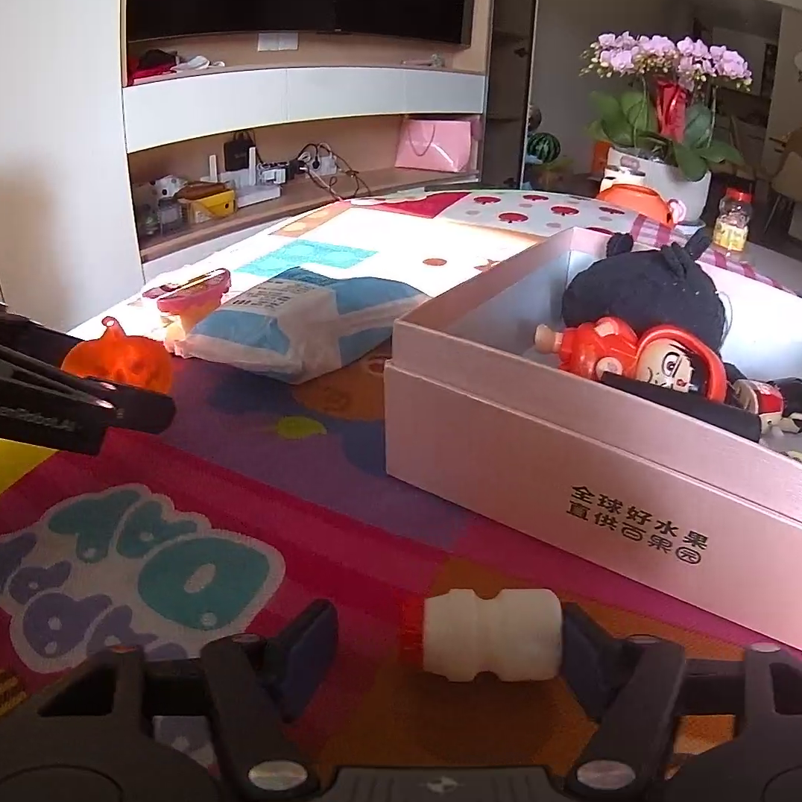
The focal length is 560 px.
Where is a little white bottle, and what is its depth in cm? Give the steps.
Position in the image: (485, 636)
Endpoints: (480, 597), (481, 672)
Size in pixels = sqrt((481 - 480)^2 + (672 - 597)^2) = 75 px
Actual size: about 2.0 cm
Distance = focal length * actual size / size in pixels = 560 * 2.0 / 75 = 14.9 cm
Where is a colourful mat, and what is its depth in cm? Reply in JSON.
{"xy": [135, 565], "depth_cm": 17.8}
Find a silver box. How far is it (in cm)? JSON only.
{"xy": [583, 463], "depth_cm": 17.1}
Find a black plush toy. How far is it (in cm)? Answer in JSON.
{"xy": [642, 294], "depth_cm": 25.2}
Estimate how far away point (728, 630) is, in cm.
17.0
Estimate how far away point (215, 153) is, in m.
1.56
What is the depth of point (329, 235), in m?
0.49
